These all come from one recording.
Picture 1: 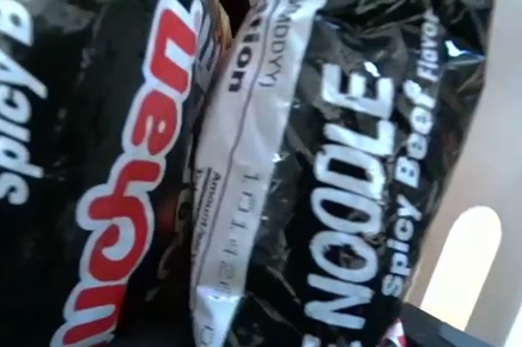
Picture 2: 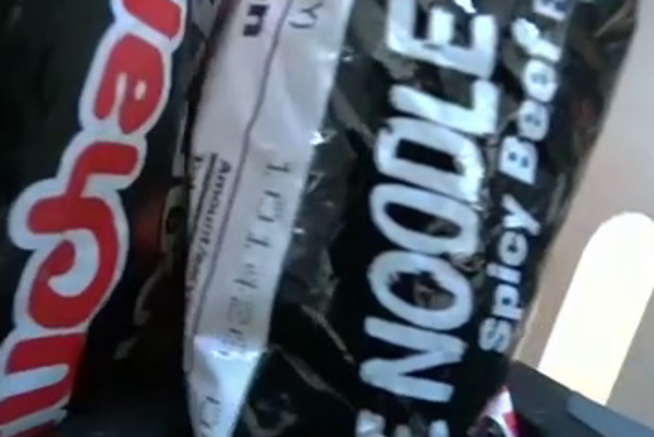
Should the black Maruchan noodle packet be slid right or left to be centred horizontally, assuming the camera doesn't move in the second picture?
Left
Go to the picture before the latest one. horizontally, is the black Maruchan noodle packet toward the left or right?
Right
